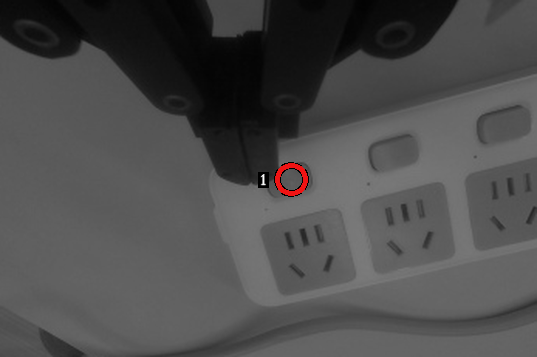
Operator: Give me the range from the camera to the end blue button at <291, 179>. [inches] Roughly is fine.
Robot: 5 in
